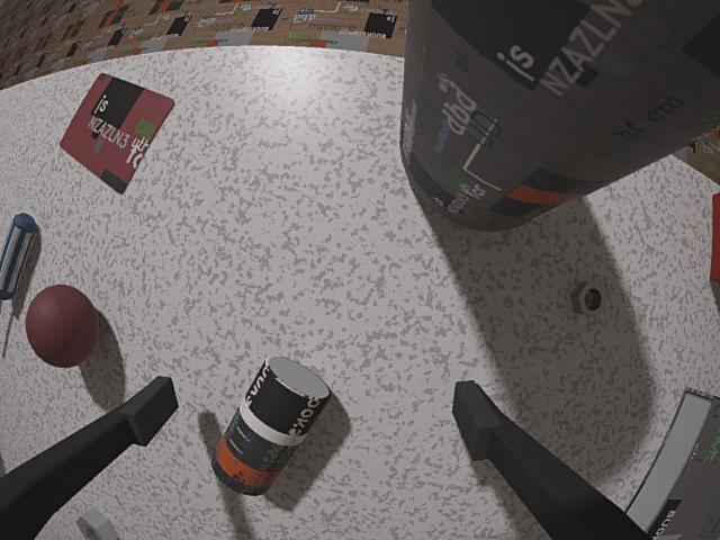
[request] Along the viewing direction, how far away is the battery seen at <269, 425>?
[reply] Close to 9.7 centimeters.
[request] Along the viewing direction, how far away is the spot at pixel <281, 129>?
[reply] Close to 12.9 centimeters.
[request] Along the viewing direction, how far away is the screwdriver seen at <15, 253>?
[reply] Close to 12.7 centimeters.
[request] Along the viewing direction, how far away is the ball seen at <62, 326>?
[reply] Close to 10.1 centimeters.
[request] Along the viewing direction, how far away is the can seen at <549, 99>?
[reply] Close to 3.5 centimeters.
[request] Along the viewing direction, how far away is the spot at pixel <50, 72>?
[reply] Close to 91.6 centimeters.
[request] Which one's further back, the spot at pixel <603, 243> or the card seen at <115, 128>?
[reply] The farther one is the card seen at <115, 128>.
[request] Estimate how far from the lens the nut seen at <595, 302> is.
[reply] 11.2 centimeters from the camera.
